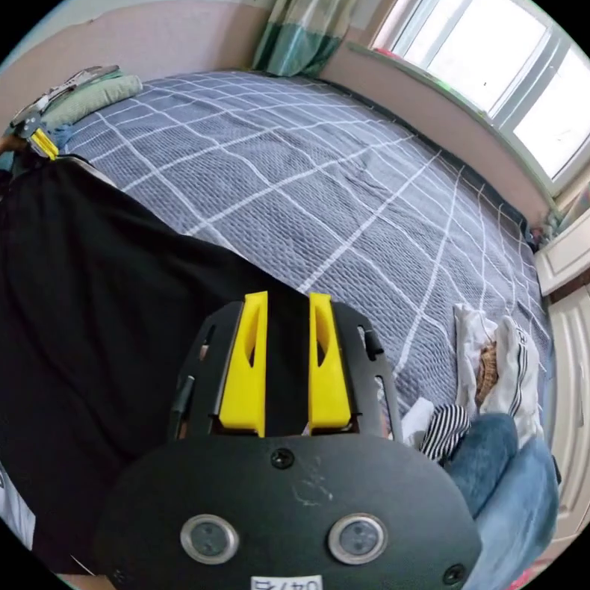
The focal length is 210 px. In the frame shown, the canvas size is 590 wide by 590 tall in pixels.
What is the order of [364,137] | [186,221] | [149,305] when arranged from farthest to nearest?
[364,137] → [186,221] → [149,305]

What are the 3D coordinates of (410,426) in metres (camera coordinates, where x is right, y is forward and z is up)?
(0.152, 0.219, -0.172)

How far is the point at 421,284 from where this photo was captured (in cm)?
39.0

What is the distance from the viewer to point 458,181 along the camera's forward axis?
0.89m

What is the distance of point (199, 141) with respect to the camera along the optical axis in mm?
412

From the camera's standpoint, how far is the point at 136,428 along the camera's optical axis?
0.17 meters

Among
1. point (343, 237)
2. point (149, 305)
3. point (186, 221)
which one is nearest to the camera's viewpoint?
point (149, 305)

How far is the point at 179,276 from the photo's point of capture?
262 millimetres

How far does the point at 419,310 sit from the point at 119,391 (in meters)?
0.49

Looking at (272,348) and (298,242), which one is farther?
(298,242)

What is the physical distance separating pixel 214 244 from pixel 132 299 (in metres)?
0.14

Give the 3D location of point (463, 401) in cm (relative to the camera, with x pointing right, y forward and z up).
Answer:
(32.1, 28.9, -20.1)

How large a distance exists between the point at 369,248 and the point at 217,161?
1.240 feet

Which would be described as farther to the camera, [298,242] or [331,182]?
[331,182]

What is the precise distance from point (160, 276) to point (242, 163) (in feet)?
1.05

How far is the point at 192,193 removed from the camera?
34.1 centimetres

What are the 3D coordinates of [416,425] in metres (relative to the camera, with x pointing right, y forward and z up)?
(0.163, 0.220, -0.174)

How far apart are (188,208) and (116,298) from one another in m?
0.19

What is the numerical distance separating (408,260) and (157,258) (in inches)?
18.49

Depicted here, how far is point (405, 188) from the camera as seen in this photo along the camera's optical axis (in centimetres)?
57.8

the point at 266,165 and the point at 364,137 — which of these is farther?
the point at 364,137

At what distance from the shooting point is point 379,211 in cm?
46.9

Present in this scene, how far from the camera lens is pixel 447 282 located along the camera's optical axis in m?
0.42
